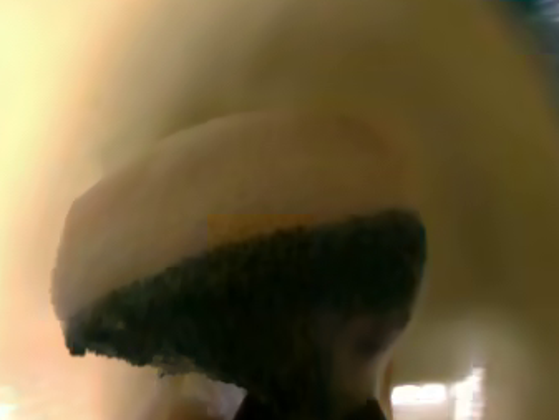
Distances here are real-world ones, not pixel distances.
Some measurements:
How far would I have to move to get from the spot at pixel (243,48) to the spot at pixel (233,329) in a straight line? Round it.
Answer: Just about 5 centimeters.
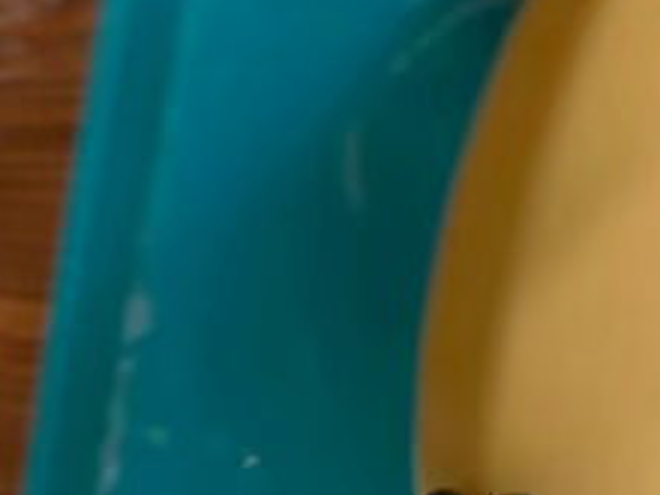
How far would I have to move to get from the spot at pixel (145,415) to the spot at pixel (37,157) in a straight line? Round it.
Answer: Just about 7 centimeters.
